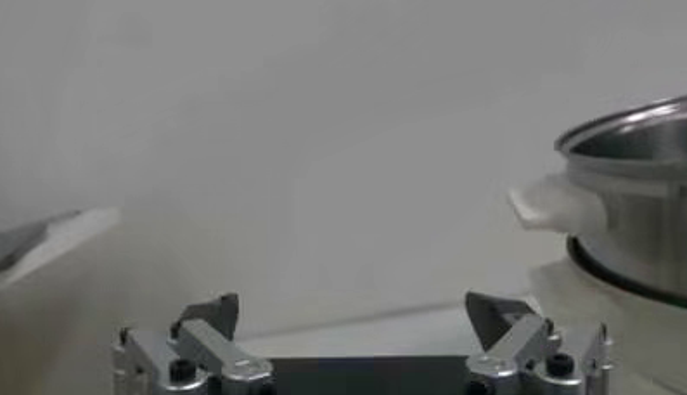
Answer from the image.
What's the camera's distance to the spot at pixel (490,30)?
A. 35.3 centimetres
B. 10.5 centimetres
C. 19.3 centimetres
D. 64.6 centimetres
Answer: D
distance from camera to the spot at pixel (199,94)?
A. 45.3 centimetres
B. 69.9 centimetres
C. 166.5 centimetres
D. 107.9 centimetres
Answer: B
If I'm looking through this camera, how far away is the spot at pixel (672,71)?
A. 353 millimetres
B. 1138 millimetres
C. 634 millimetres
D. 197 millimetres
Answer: C
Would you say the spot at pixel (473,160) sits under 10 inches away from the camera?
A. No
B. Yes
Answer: A
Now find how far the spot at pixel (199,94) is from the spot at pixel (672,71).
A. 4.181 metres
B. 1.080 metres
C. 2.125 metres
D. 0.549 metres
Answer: D
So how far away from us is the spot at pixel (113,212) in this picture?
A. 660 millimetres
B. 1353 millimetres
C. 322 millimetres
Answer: A
